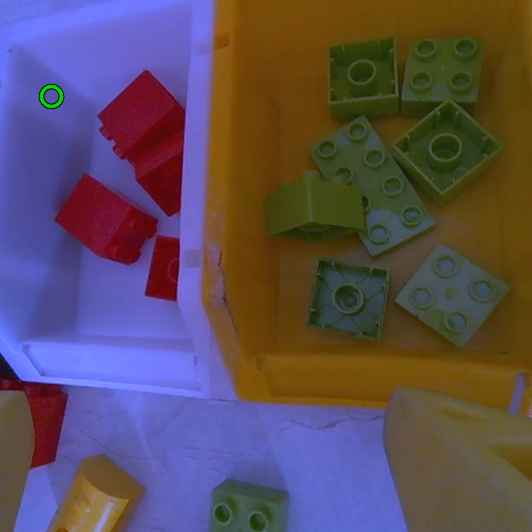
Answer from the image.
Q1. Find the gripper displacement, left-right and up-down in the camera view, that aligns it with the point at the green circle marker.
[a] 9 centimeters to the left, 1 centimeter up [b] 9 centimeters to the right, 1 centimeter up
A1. [a]

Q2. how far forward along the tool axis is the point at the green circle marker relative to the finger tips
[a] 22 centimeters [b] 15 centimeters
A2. [a]

